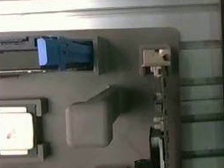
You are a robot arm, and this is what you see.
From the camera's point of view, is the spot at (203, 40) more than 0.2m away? Yes
